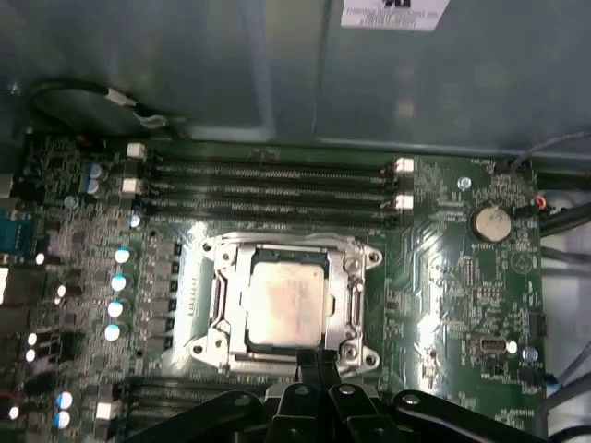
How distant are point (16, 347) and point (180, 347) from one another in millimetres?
87

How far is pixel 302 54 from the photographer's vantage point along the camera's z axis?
5.29 inches

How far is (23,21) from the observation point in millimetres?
128

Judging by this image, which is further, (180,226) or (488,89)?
(180,226)

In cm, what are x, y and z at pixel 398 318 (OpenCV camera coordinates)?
(5.8, 5.2, 20.2)

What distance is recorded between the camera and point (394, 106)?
0.168m

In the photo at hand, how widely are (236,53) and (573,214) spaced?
0.707 feet

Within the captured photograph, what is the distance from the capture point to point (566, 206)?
0.743 feet

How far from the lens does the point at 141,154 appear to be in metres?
0.199

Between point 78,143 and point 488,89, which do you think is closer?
point 488,89

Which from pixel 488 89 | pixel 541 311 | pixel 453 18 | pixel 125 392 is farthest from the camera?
pixel 541 311

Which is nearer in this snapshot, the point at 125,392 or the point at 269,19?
the point at 269,19

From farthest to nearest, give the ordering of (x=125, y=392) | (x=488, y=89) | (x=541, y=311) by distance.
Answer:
1. (x=541, y=311)
2. (x=125, y=392)
3. (x=488, y=89)

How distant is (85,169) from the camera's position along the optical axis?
21.5 cm

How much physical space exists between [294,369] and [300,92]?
140mm

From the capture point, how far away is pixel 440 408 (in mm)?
103

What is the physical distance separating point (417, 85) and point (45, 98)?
6.69 inches

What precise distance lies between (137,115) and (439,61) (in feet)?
0.487

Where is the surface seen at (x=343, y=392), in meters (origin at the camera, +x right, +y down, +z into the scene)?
(0.016, 0.051, 0.112)

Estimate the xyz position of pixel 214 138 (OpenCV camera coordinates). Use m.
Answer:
(-0.047, -0.052, 0.218)

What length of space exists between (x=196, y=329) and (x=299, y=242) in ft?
0.244

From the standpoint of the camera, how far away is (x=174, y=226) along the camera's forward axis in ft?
0.686

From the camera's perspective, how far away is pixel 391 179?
0.203 metres
